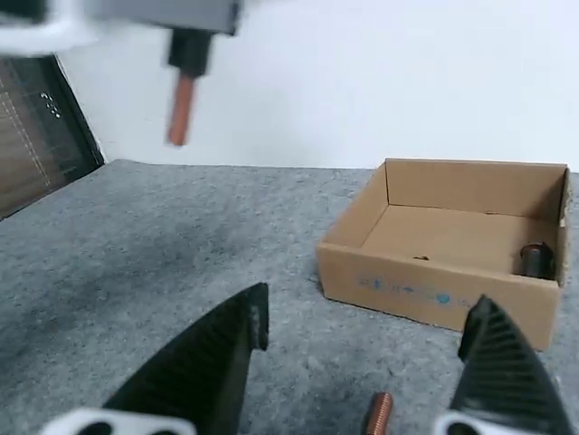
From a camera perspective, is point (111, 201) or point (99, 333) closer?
point (99, 333)

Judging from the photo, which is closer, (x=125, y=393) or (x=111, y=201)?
(x=125, y=393)

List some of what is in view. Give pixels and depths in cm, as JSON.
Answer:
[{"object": "loose copper bolt", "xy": [377, 414], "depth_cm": 22.4}]

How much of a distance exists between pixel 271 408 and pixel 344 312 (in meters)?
0.088

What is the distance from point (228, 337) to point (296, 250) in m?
0.284

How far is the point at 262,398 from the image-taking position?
9.97 inches

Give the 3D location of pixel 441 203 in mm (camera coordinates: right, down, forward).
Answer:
(135, -14, 387)

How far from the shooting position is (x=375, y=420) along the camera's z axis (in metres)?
0.221

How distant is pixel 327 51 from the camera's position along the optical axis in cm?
45.0

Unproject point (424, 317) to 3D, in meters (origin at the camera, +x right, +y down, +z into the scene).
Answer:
(0.085, 0.067, 0.276)

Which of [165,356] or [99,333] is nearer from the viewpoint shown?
[165,356]

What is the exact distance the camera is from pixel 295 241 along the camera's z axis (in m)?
0.397

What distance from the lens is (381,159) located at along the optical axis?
49.3 cm

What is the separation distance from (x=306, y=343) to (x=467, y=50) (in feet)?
1.022

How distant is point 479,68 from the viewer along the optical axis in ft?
1.296

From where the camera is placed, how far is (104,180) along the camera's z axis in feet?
2.135

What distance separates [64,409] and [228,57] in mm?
408

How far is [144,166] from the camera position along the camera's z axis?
0.677 meters
